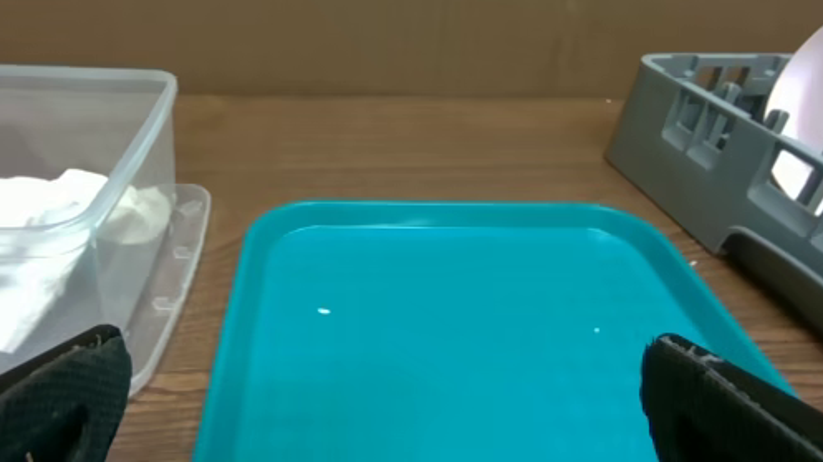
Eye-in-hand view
Prompt: Tell me the sideways offset of the grey dish rack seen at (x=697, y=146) relative to the end effector.
(A) right: 24.8cm (B) left: 24.8cm
Response: (A)

Prompt: what is distance of the grey dish rack to the camera
(A) 43.1cm (B) 14.5cm (C) 25.0cm (D) 8.4cm
Response: (A)

